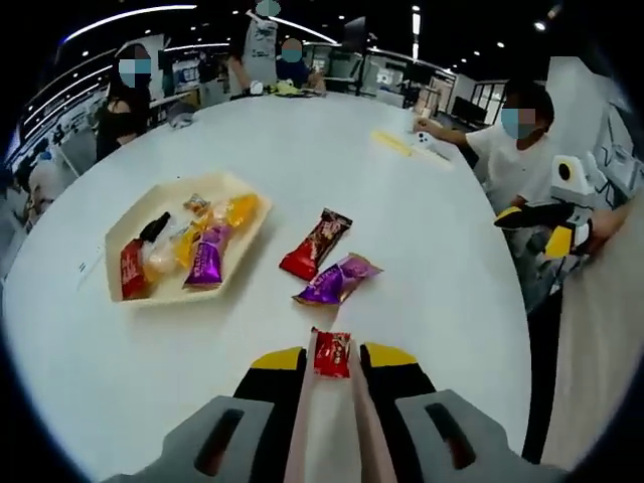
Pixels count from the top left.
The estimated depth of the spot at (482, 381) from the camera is 137 mm.
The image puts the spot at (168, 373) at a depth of 113 mm.
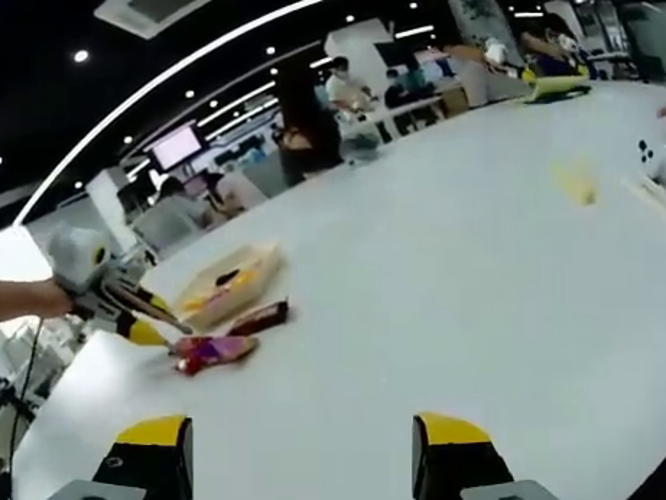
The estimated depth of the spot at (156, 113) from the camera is 4359 mm.
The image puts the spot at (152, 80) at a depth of 3041 mm.
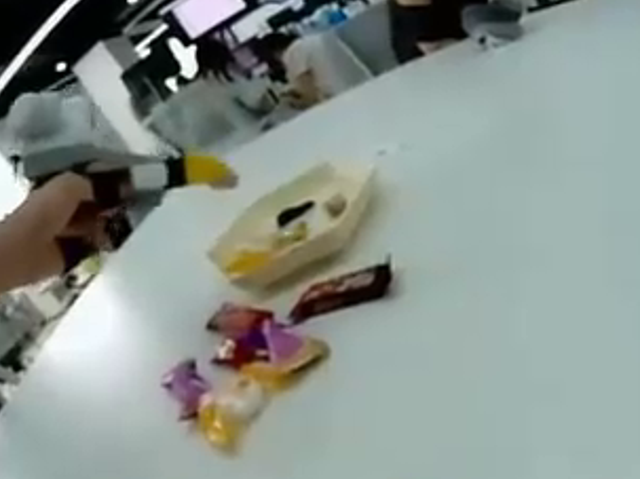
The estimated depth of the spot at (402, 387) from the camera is 247 mm.
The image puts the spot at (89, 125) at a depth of 342 mm.
